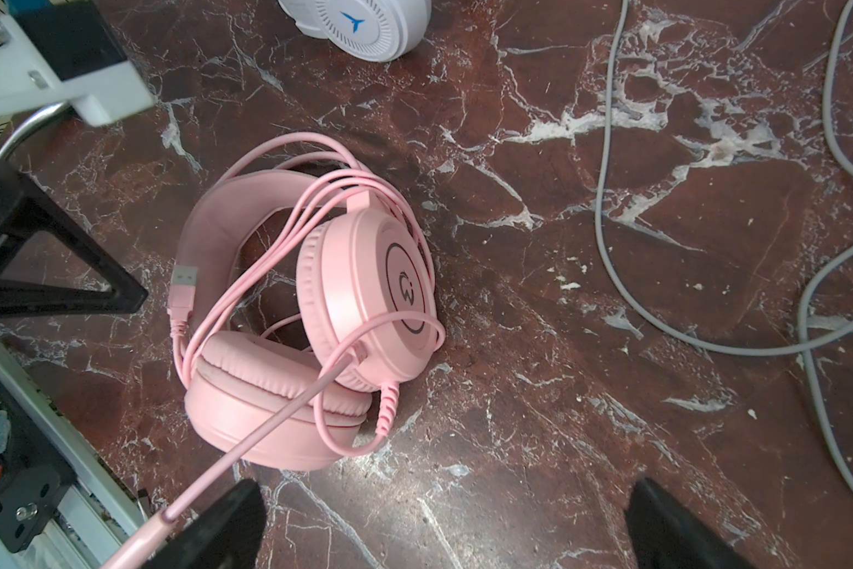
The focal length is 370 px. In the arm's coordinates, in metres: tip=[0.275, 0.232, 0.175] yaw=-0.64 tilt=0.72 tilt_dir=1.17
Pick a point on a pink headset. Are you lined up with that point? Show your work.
Pink headset: at (251, 381)
Going straight down, the gripper lands at: (487, 421)
Error right in the picture ≈ -0.109 m
Error up in the picture ≈ 0.026 m
Picture right, in the arm's axes = (cos(yaw), sin(yaw)) = (cos(-0.64), sin(-0.64)) = (0.802, -0.597)
Picture up, in the arm's axes = (-sin(yaw), cos(yaw)) = (0.597, 0.802)
Move = error right · picture right + error up · picture up = -0.109 · (0.802, -0.597) + 0.026 · (0.597, 0.802) = (-0.072, 0.086) m
New position = tip + move = (0.275, 0.232) + (-0.072, 0.086) = (0.203, 0.318) m
Distance to move = √((-0.072)² + 0.086²) = 0.112 m
Lined up (within 0.02 m)? 0.112 ≥ 0.02, so no
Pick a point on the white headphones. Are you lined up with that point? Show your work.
White headphones: at (354, 4)
Going straight down, the gripper lands at: (487, 421)
Error right in the picture ≈ -0.076 m
Error up in the picture ≈ 0.263 m
Picture right, in the arm's axes = (cos(yaw), sin(yaw)) = (cos(-0.64), sin(-0.64)) = (0.802, -0.597)
Picture up, in the arm's axes = (-sin(yaw), cos(yaw)) = (0.597, 0.802)
Move = error right · picture right + error up · picture up = -0.076 · (0.802, -0.597) + 0.263 · (0.597, 0.802) = (0.096, 0.256) m
New position = tip + move = (0.275, 0.232) + (0.096, 0.256) = (0.371, 0.488) m
Distance to move = √(0.096² + 0.256²) = 0.273 m
Lined up (within 0.02 m)? 0.273 ≥ 0.02, so no
